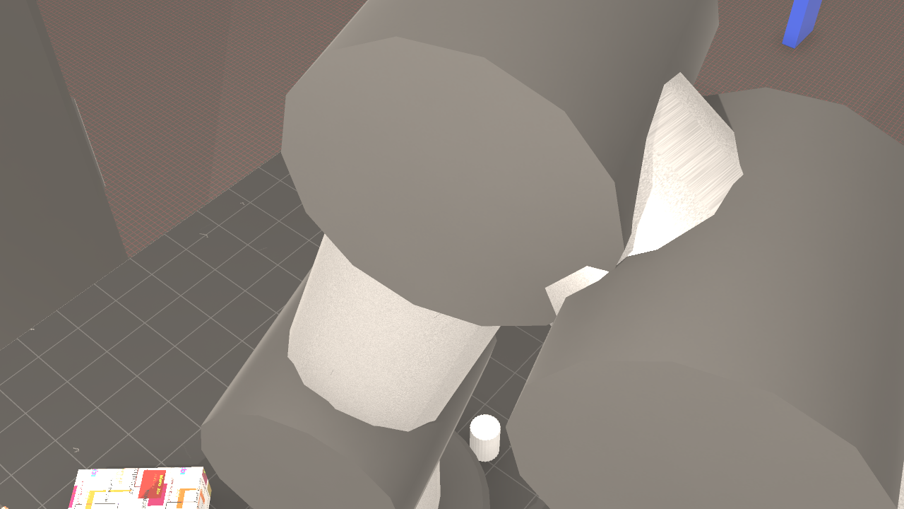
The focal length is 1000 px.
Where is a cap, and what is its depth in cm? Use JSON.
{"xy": [485, 437], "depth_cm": 59.1}
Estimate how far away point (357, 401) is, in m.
0.40
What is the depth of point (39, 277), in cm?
143.6
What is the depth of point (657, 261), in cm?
25.8
